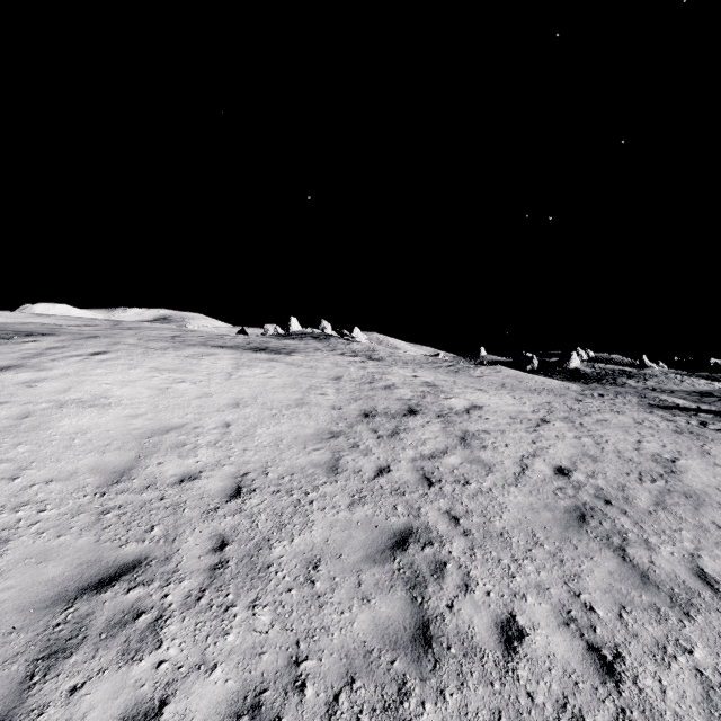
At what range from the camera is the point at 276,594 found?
468 cm

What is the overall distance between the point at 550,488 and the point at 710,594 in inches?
125

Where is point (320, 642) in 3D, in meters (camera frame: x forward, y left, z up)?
(4.12, 0.46, -3.22)

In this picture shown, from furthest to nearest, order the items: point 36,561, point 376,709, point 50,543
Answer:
point 50,543 → point 36,561 → point 376,709

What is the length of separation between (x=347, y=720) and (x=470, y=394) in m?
17.0

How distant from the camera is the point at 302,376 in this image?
14.9 m

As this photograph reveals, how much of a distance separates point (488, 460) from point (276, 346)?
69.3 feet

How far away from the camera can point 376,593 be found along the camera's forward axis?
489cm

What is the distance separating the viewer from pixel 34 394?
8695mm

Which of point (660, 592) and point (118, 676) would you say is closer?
point (118, 676)

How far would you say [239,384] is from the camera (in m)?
12.4

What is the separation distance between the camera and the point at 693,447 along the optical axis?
13.2 meters

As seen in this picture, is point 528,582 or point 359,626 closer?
point 359,626

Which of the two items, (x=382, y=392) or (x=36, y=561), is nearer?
(x=36, y=561)

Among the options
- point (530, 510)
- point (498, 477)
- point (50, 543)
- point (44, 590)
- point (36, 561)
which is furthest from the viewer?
point (498, 477)

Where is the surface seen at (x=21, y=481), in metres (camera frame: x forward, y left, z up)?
(6.00, 5.64, -2.02)

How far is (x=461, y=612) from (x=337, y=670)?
71.5 inches

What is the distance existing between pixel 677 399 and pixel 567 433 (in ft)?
71.8

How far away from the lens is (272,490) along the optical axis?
6.91m

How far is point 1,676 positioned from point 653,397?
35244mm

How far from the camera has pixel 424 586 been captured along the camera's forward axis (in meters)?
5.09

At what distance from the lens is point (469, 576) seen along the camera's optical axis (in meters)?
5.41

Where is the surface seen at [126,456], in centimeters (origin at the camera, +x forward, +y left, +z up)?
(719, 466, -192)
